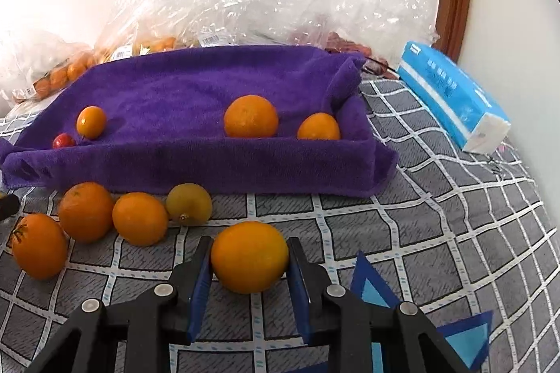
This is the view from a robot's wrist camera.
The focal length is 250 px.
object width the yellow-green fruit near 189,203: 3 cm
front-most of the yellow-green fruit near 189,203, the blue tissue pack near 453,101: the yellow-green fruit
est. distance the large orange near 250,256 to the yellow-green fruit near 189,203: 6 cm
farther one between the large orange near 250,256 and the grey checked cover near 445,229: the grey checked cover
